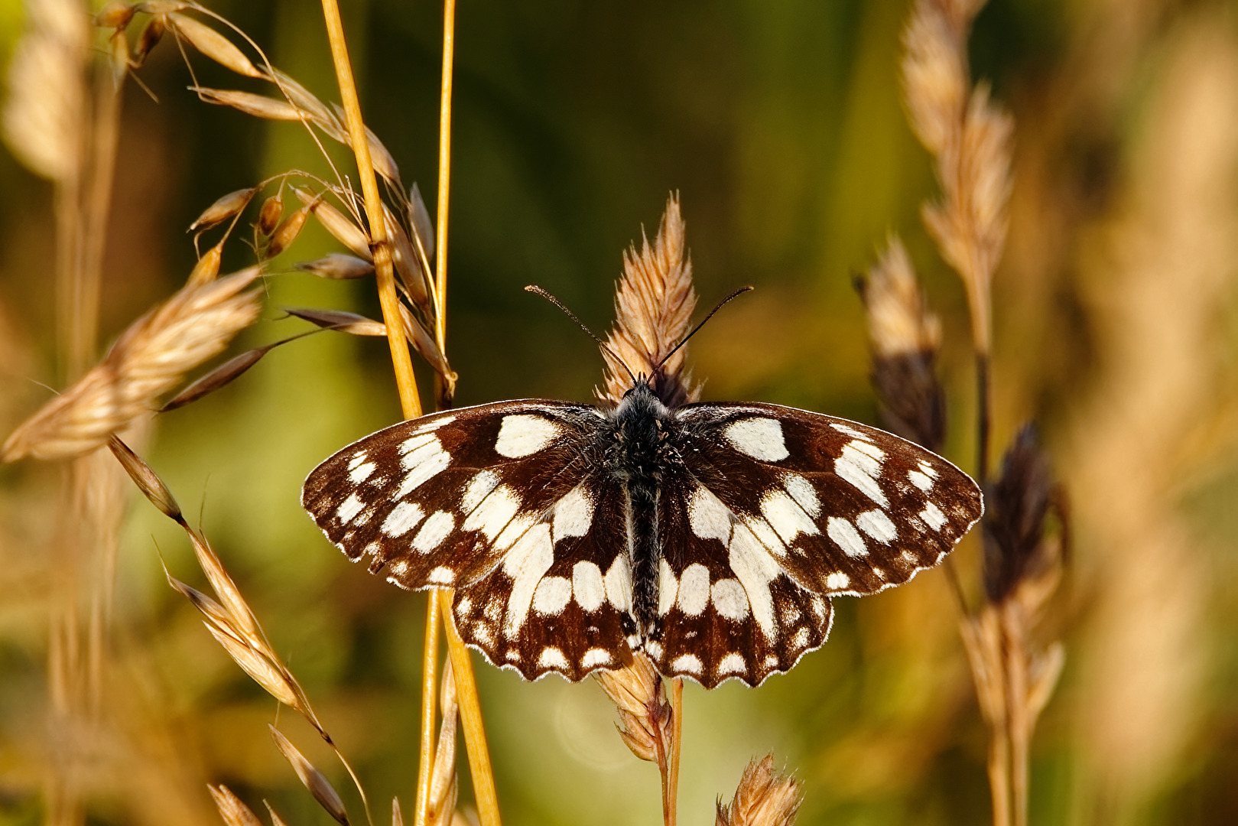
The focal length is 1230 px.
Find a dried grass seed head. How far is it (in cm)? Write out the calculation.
Position in the image: (904, 349)
Opposite edges: (891, 238), (921, 443)
Size in pixels = √((921 - 891)² + (443 - 238)²) = 207 px
True size ≈ 1.7 cm
Distance = focal length · true size / size in pixels = 1230 · 1.7 / 207 = 10.1 cm
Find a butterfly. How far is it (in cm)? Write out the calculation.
Position in the image: (644, 528)
Opposite edges: (302, 503), (961, 533)
Size in pixels = √((961 - 302)² + (533 - 503)²) = 660 px
True size ≈ 5.3 cm
Distance = focal length · true size / size in pixels = 1230 · 5.3 / 660 = 9.9 cm
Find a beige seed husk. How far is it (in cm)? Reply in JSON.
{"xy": [249, 103], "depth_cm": 7.9}
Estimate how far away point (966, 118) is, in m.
0.099
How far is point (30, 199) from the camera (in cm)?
12.9
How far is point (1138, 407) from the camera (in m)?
0.105
